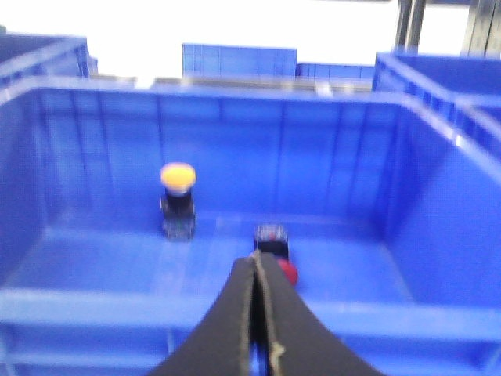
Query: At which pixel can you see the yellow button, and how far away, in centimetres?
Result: (178, 178), 41.7 centimetres
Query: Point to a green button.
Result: no green button in this image
